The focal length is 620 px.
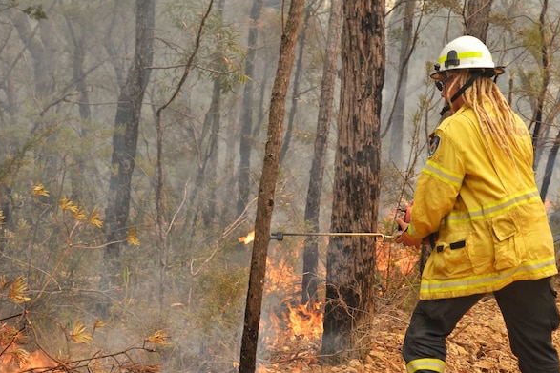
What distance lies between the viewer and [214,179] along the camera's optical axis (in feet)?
59.3

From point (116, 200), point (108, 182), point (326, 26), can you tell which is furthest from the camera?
point (326, 26)

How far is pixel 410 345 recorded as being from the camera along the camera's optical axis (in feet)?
12.6

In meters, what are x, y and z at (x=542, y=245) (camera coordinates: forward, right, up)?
(3.64, 1.55, -0.35)

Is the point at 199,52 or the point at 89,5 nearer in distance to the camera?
the point at 199,52

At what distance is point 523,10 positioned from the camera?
2074 cm

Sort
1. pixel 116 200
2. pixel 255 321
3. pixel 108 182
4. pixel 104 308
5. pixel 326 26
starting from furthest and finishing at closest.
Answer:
pixel 326 26, pixel 108 182, pixel 116 200, pixel 104 308, pixel 255 321

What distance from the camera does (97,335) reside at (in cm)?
776

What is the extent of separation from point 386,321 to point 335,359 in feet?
3.25

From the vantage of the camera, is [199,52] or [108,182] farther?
[108,182]

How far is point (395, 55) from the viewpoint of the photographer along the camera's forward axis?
30.4m

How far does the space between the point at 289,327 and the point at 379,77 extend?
9.07ft

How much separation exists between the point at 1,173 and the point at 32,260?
5.75 ft

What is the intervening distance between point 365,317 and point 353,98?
178cm

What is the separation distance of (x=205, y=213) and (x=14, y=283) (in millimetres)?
12505

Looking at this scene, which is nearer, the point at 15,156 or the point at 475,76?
the point at 475,76

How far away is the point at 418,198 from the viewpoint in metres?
3.78

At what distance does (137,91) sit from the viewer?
520 inches

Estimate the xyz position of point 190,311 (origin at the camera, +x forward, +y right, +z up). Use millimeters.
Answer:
(7666, -1120, -1562)

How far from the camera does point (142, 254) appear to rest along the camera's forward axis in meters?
12.6

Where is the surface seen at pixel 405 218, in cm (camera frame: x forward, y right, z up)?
(413, 84, -22)

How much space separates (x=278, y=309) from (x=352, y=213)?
349 centimetres

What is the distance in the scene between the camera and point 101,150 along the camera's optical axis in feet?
60.9
